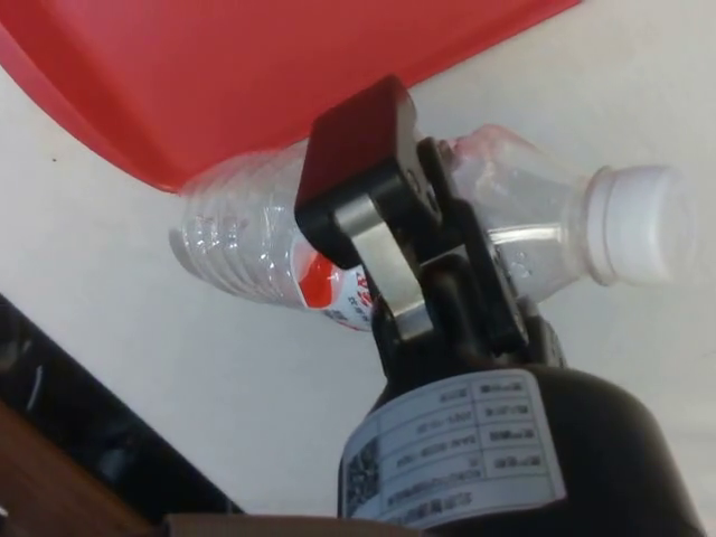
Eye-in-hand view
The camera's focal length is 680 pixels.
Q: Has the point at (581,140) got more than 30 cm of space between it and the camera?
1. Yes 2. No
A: 1
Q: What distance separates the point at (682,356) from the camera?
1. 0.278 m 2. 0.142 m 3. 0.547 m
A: 3
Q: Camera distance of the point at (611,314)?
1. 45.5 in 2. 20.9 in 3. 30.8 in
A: 2
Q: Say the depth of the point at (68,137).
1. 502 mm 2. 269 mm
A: 1
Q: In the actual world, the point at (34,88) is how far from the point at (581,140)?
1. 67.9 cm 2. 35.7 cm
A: 2
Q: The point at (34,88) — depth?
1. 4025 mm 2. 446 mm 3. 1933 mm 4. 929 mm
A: 2
